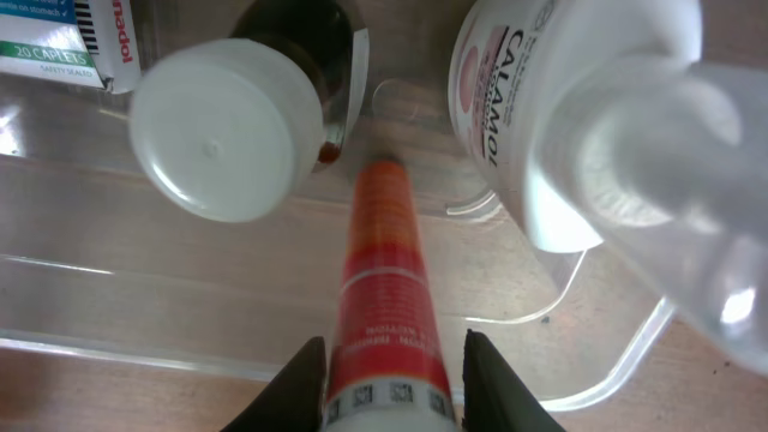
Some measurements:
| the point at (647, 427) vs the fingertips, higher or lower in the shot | lower |
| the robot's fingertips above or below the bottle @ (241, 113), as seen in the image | below |
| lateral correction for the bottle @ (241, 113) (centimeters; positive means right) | -2.2 |
